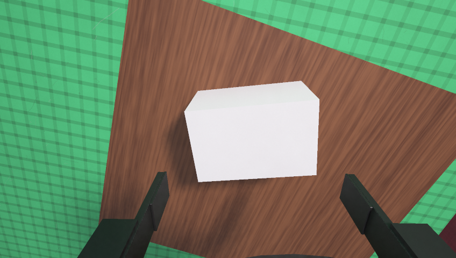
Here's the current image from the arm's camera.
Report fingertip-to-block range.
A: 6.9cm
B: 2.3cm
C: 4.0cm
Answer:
C
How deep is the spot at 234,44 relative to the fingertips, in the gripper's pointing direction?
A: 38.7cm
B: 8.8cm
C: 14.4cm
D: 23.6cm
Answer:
B
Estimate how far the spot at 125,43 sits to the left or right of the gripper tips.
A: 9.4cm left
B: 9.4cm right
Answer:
A
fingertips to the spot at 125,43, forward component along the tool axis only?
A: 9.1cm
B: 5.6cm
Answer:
A
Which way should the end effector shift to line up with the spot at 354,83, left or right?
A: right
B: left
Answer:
A
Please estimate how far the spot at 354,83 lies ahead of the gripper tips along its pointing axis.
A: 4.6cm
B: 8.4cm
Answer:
B
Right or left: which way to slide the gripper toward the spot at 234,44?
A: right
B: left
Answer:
B
